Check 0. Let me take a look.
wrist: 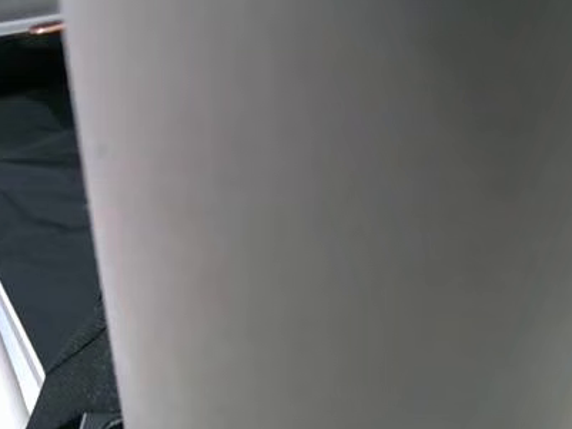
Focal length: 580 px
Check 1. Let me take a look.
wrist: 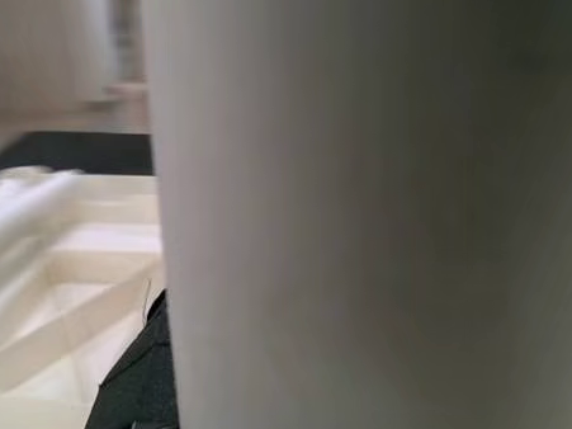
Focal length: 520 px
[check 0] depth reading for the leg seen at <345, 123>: 4.4 centimeters
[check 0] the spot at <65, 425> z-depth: 6.6 centimeters
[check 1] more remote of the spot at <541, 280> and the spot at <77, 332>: the spot at <77, 332>
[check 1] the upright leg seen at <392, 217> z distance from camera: 4.7 centimeters
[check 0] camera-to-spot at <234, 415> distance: 5.8 centimeters
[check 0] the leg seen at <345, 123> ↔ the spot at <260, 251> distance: 1.3 centimeters
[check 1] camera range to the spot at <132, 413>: 6.5 centimeters
